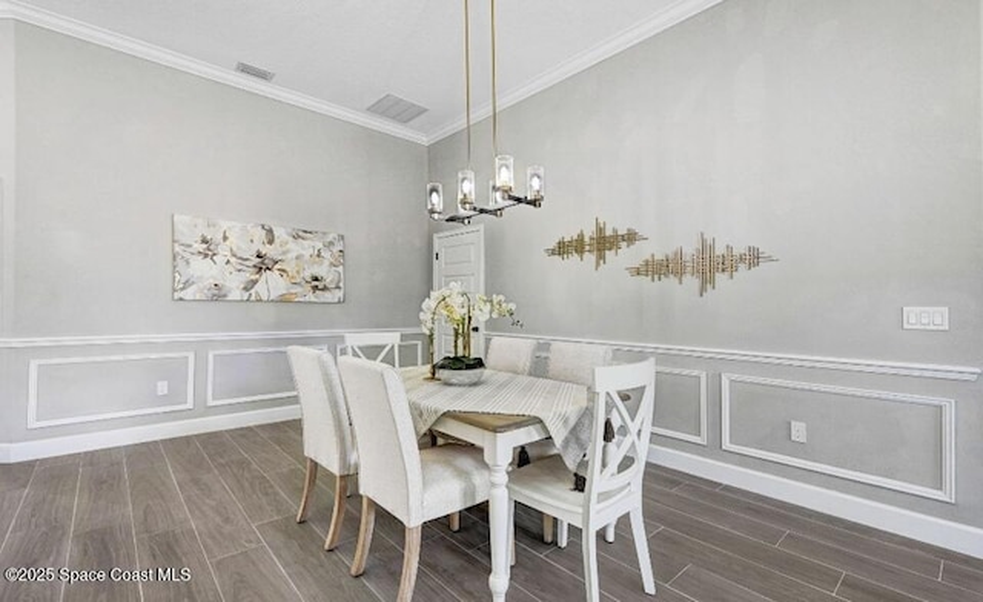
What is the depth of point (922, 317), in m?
2.23
